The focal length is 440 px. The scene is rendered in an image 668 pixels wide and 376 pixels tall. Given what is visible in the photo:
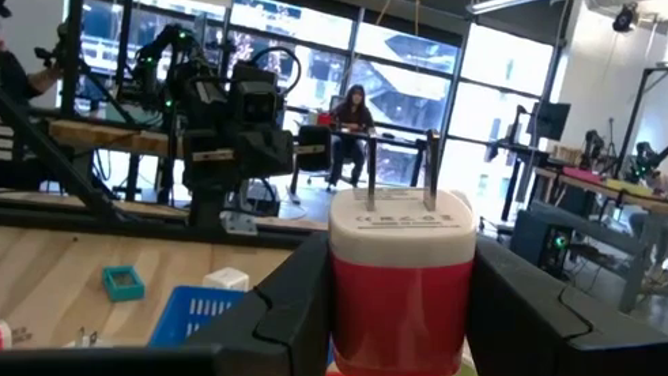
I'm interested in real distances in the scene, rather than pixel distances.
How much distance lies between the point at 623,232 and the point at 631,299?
0.462 metres

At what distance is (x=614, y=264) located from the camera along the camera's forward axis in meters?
3.042

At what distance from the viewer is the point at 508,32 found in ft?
14.772

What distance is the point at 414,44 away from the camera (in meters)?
4.402

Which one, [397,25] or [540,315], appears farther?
[397,25]

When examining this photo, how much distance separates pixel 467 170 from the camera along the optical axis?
15.547 feet

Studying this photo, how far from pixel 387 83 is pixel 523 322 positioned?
4.536 metres

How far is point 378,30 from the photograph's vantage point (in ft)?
14.167

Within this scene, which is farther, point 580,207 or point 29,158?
point 580,207

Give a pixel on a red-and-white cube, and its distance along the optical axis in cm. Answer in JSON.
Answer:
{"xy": [403, 296], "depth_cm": 8.9}

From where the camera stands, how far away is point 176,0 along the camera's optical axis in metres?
3.866

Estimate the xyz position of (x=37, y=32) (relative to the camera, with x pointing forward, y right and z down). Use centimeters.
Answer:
(270.7, -175.8, -92.7)

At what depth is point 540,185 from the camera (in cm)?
360.7

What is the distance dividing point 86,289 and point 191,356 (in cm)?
57.3

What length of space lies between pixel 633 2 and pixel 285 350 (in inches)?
203.73

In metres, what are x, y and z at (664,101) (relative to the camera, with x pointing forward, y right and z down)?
(3.717, 2.930, -0.765)

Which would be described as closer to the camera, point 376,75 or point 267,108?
point 267,108

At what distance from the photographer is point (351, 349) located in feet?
0.308
